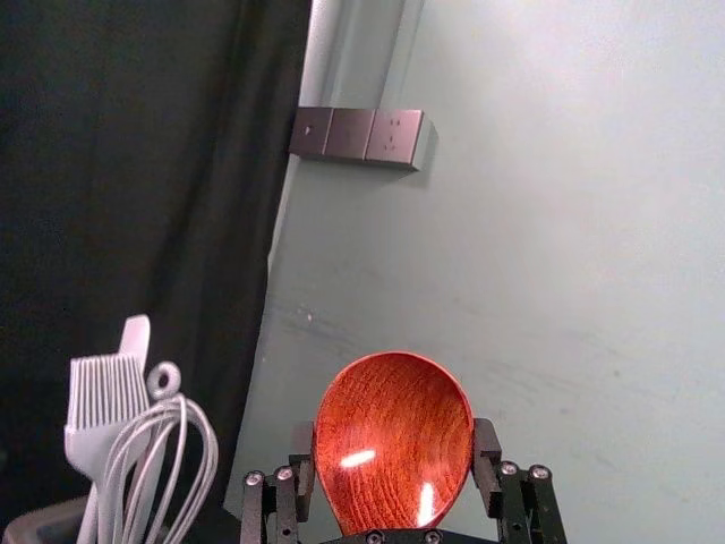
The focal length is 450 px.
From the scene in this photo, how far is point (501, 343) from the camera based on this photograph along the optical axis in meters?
0.646

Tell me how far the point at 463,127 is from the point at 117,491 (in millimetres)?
650

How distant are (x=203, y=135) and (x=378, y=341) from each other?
466 mm

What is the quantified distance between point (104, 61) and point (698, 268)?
844 millimetres

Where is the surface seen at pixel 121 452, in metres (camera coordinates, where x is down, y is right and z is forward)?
(0.081, -0.109, 0.200)

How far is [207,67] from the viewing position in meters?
0.744

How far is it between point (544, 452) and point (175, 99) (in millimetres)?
774

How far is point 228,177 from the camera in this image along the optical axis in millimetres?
807

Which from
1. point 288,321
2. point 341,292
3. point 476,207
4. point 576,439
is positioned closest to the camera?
point 576,439

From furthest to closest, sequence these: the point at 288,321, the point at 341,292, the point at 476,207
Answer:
1. the point at 288,321
2. the point at 341,292
3. the point at 476,207

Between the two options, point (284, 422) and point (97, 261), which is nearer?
point (97, 261)

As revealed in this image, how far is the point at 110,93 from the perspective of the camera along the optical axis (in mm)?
659

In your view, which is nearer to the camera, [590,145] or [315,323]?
[590,145]

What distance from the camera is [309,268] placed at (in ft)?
2.743

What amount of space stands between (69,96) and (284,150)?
0.343 metres

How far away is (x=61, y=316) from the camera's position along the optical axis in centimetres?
69.5

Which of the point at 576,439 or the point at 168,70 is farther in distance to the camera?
the point at 168,70

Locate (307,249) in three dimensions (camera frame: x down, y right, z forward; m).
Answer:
(-0.043, -0.102, 0.842)

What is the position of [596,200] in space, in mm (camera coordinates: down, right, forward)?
(-97, 314, 592)

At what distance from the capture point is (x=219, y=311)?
83.9cm

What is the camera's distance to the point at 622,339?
0.567 m

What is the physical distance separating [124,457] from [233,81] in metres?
0.725

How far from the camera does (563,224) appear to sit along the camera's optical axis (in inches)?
24.08
